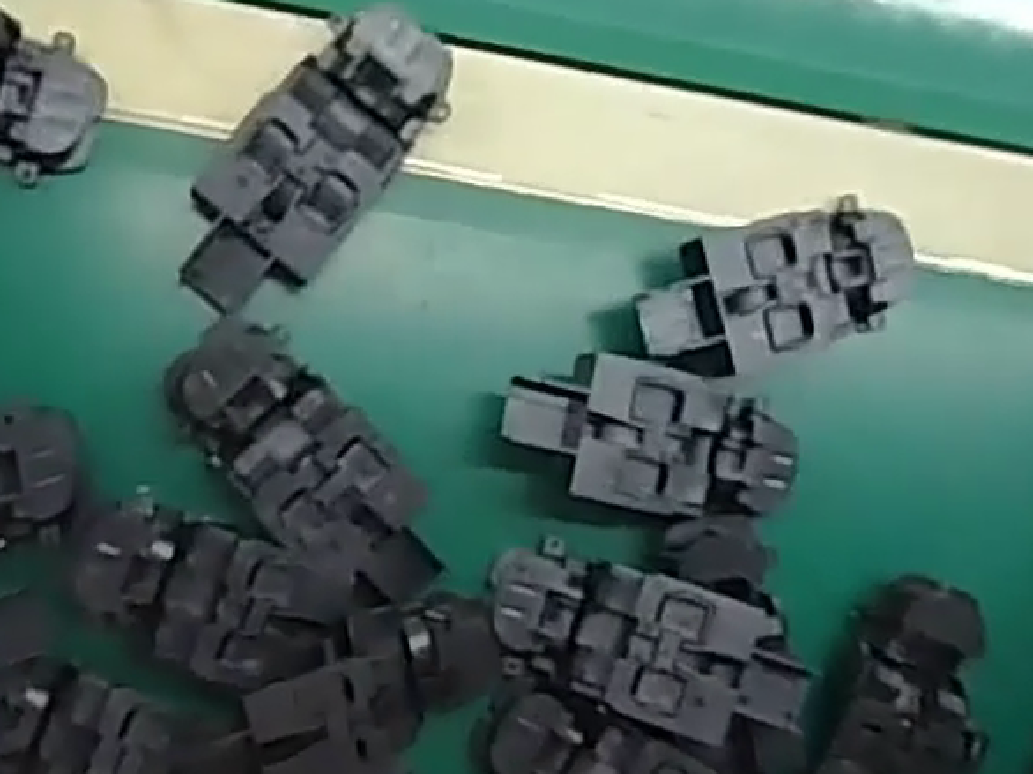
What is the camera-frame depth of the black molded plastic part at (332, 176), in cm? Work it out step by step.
Opposite edges: (417, 22), (197, 296)
Real span across the view ≈ 10.6 cm
Span in the image = sqrt((417 - 197)^2 + (296 - 22)^2) = 351 px
Focal length ≈ 1230 px
Distance from the camera = focal length * real span / span in the image = 1230 * 10.6 / 351 = 37.1 cm
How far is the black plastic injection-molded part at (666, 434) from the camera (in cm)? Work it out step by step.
Opposite edges: (502, 404), (795, 472)
Real span across the view ≈ 9.4 cm
Span in the image = sqrt((795 - 502)^2 + (472 - 404)^2) = 301 px
Distance from the camera = focal length * real span / span in the image = 1230 * 9.4 / 301 = 38.4 cm
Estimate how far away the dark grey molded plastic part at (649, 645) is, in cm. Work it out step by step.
Opposite edges: (489, 597), (805, 699)
Real span across the view ≈ 10.3 cm
Span in the image = sqrt((805 - 489)^2 + (699 - 597)^2) = 332 px
Distance from the camera = focal length * real span / span in the image = 1230 * 10.3 / 332 = 38.2 cm
